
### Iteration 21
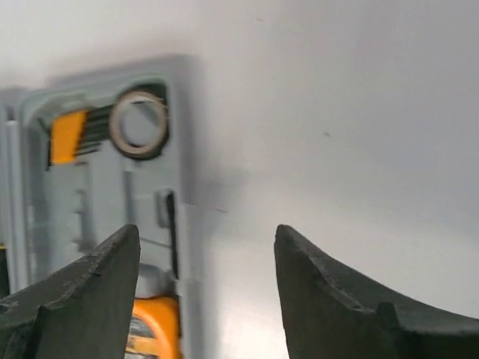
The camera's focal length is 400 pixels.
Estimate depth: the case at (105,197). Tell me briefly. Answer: Around 25 centimetres.
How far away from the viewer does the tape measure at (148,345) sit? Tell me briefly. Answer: The tape measure at (148,345) sits about 22 centimetres away.

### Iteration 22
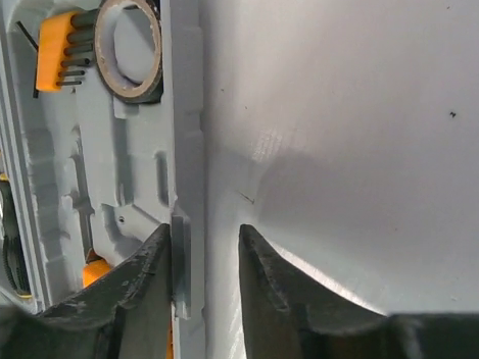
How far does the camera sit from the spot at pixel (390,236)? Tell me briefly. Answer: The spot at pixel (390,236) sits about 13 centimetres away.

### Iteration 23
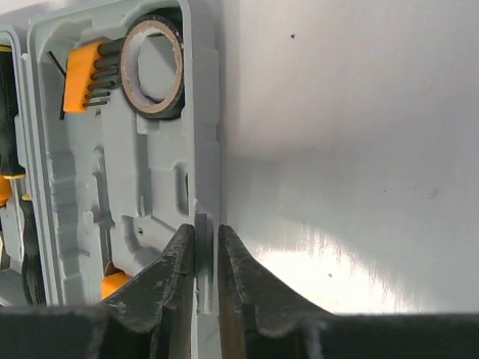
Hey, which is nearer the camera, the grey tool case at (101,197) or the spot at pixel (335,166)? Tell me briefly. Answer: The spot at pixel (335,166), by the look of it.
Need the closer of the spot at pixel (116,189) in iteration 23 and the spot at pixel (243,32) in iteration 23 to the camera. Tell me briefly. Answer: The spot at pixel (243,32) in iteration 23 is closer.

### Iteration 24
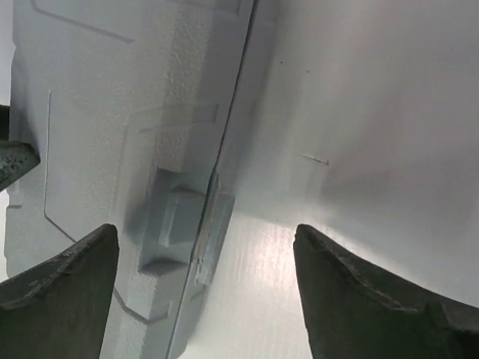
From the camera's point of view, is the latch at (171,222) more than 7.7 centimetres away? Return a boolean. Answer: true
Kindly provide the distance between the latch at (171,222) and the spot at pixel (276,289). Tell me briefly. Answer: 6 centimetres or so.
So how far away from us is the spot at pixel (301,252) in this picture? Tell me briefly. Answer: The depth is 14 centimetres.
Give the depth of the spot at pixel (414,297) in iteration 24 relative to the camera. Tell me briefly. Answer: 8 centimetres, roughly.
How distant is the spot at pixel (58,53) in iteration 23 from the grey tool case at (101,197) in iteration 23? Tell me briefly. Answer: 8 centimetres or so.
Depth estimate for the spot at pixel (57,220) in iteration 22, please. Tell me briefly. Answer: The camera is 23 centimetres from the spot at pixel (57,220) in iteration 22.
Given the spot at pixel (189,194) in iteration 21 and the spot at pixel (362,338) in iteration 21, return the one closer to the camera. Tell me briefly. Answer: Should be the spot at pixel (362,338) in iteration 21.
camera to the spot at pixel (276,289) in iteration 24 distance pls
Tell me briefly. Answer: Approximately 18 centimetres.
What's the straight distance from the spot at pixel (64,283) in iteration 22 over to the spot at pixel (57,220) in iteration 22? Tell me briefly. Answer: ~4 centimetres
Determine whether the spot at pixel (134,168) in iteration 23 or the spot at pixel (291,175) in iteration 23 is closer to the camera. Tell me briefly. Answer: Should be the spot at pixel (291,175) in iteration 23.
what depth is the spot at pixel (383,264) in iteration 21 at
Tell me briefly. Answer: Looks like 21 centimetres.
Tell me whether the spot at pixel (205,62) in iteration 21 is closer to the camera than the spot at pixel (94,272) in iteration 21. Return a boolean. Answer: false
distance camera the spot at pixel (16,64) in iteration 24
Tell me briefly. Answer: Depth: 18 centimetres.
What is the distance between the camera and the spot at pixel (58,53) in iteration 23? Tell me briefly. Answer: Approximately 21 centimetres.
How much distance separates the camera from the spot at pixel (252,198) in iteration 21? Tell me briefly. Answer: It's roughly 23 centimetres from the lens.
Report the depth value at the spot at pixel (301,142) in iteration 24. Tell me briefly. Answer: It's 16 centimetres away.
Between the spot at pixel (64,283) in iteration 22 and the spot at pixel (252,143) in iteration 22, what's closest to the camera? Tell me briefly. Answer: Pretty sure it's the spot at pixel (252,143) in iteration 22.
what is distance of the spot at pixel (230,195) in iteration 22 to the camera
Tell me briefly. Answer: Around 16 centimetres.
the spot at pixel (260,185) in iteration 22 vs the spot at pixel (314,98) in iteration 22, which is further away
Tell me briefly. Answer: The farther one is the spot at pixel (260,185) in iteration 22.
